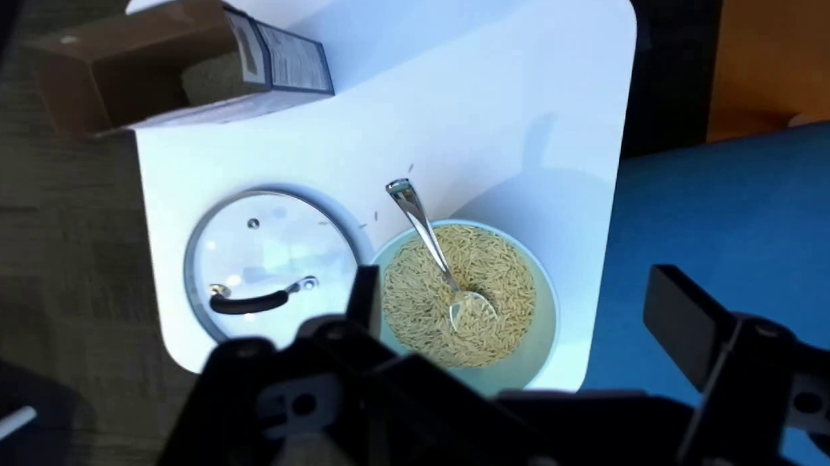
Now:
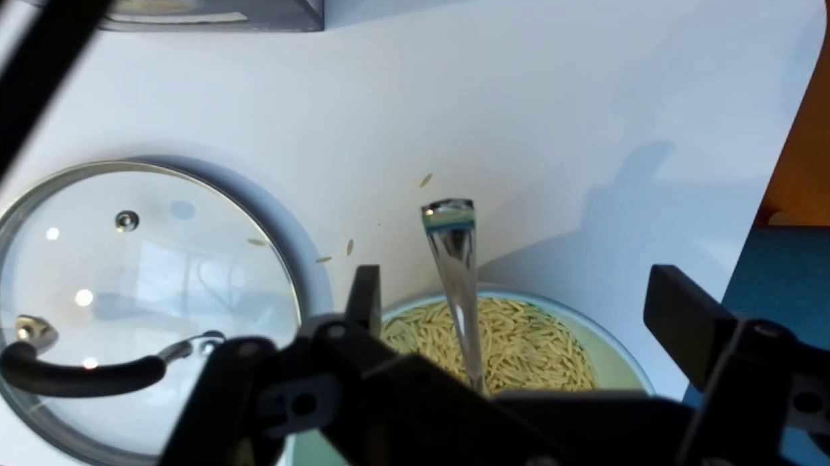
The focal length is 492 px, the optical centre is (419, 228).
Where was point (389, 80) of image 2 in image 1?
[377, 114]
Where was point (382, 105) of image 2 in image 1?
[376, 130]
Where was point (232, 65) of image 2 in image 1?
[290, 126]
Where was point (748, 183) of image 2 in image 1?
[609, 128]
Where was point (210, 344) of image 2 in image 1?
[309, 283]
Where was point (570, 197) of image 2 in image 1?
[498, 160]
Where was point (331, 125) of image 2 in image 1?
[350, 147]
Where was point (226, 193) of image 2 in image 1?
[301, 198]
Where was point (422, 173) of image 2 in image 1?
[407, 164]
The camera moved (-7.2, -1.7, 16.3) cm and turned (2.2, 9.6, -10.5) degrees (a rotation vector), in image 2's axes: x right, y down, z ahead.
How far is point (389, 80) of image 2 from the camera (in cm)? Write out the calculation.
In image 1: (377, 114)
Lens distortion: small
Without the rotation = (377, 114) rotated by (-2.2, -9.6, 10.5) degrees = (314, 118)
Disparity in x = 314 - 389 = -75 px
Pixels from centre = 314 - 419 = -105 px
Depth = (focal length * move right - pixels from centre * move ahead) / disparity = (492 * (-7.2) - (-105) * 16.3) / (-75) = (-3542.4 - (-1711.5)) / (-75) = -1830.9 / (-75) = 24.4 cm
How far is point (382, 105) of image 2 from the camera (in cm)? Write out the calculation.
In image 1: (376, 130)
Lens distortion: small
Without the rotation = (376, 130) rotated by (-2.2, -9.6, 10.5) degrees = (309, 133)
Disparity in x = 309 - 382 = -73 px
Pixels from centre = 309 - 419 = -110 px
Depth = (focal length * move right - pixels from centre * move ahead) / disparity = (492 * (-7.2) - (-110) * 16.3) / (-73) = (-3542.4 - (-1793)) / (-73) = -1749.4 / (-73) = 24.0 cm
